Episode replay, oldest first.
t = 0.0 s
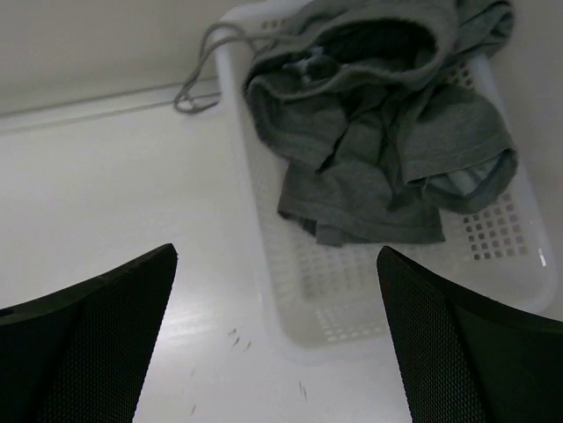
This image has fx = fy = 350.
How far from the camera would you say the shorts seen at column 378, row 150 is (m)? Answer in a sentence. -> Looking through the camera, the shorts seen at column 378, row 150 is about 0.403 m away.
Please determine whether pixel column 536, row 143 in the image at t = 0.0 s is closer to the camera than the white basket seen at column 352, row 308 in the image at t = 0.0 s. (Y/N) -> Y.
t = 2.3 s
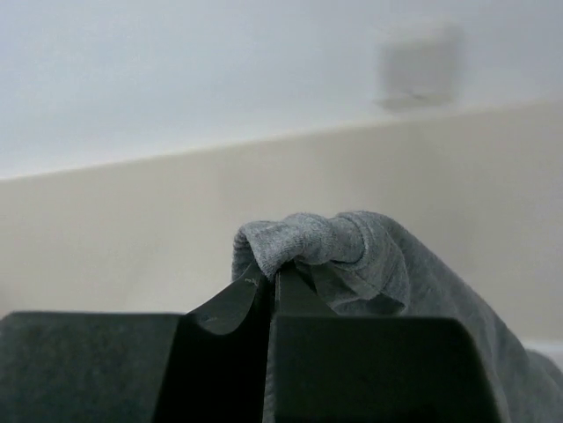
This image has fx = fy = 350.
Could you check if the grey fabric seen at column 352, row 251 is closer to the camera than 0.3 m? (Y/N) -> Y.
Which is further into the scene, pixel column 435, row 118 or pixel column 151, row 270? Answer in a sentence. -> Of the two, pixel column 435, row 118 and pixel column 151, row 270, the farther is pixel column 151, row 270.
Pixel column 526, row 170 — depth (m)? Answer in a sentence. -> Measured from the camera, pixel column 526, row 170 is 0.416 m away.
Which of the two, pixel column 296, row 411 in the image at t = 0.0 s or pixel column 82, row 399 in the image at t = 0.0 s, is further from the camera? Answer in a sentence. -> Of pixel column 296, row 411 in the image at t = 0.0 s and pixel column 82, row 399 in the image at t = 0.0 s, the one farther from the camera is pixel column 296, row 411 in the image at t = 0.0 s.
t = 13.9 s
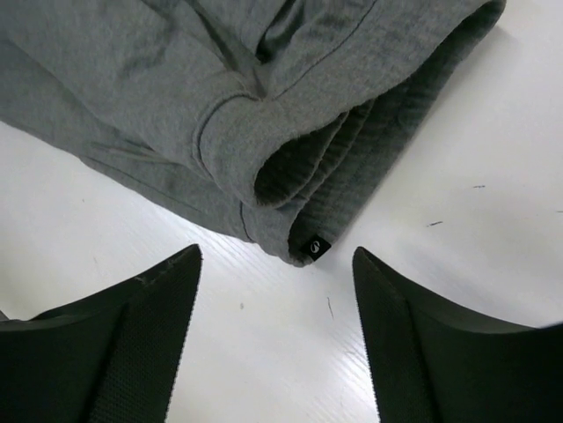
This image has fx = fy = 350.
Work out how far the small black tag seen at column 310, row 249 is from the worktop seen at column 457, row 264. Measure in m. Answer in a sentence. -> Taking depth into account, the small black tag seen at column 310, row 249 and the worktop seen at column 457, row 264 are 0.100 m apart.
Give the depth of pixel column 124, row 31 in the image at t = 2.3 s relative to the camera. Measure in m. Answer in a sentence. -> Pixel column 124, row 31 in the image at t = 2.3 s lies at roughly 0.429 m from the camera.
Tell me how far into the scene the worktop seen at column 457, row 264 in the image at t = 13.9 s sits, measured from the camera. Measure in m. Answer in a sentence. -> From the lens, the worktop seen at column 457, row 264 in the image at t = 13.9 s is about 0.233 m away.
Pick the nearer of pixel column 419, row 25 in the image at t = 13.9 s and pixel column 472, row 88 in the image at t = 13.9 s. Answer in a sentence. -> Of pixel column 419, row 25 in the image at t = 13.9 s and pixel column 472, row 88 in the image at t = 13.9 s, nearest the camera position is pixel column 419, row 25 in the image at t = 13.9 s.
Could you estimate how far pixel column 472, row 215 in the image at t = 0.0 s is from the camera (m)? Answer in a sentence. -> From where the picture was taken, pixel column 472, row 215 in the image at t = 0.0 s is about 0.378 m away.
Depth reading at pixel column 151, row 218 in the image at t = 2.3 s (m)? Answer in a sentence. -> Pixel column 151, row 218 in the image at t = 2.3 s has a depth from the camera of 0.537 m.
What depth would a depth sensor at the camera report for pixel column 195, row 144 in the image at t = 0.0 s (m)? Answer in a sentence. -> From the lens, pixel column 195, row 144 in the image at t = 0.0 s is about 0.440 m away.
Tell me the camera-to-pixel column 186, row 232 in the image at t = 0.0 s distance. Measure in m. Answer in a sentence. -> From the lens, pixel column 186, row 232 in the image at t = 0.0 s is about 0.413 m away.
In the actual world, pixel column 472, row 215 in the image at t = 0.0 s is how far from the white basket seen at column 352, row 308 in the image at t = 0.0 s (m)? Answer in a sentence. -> A straight line from pixel column 472, row 215 in the image at t = 0.0 s to the white basket seen at column 352, row 308 in the image at t = 0.0 s would be 0.170 m long.
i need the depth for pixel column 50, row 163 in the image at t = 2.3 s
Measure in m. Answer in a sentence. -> Looking through the camera, pixel column 50, row 163 in the image at t = 2.3 s is about 0.533 m away.
